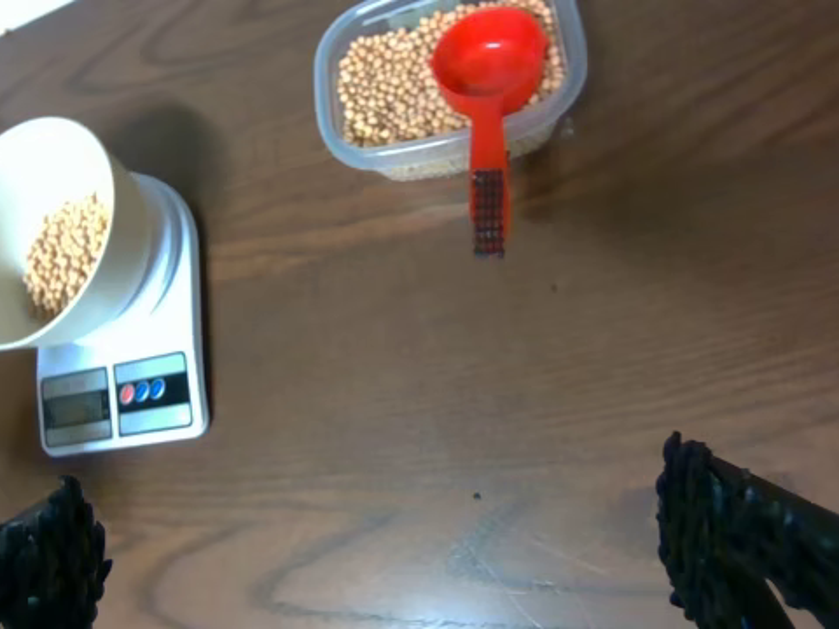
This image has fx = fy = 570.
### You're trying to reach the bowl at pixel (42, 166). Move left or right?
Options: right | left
left

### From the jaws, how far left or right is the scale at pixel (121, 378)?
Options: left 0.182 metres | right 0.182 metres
left 0.182 metres

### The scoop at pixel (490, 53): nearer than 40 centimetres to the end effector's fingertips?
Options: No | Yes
Yes

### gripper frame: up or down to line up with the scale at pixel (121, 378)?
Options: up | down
down

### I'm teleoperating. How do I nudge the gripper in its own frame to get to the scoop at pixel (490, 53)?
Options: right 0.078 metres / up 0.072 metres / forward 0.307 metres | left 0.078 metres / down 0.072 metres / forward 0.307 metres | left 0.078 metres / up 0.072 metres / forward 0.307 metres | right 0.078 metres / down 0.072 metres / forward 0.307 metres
right 0.078 metres / up 0.072 metres / forward 0.307 metres

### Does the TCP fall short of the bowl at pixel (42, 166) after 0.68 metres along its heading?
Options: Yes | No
No

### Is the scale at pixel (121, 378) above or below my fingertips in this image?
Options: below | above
above

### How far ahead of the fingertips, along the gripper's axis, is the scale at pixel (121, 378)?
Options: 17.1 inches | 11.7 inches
11.7 inches

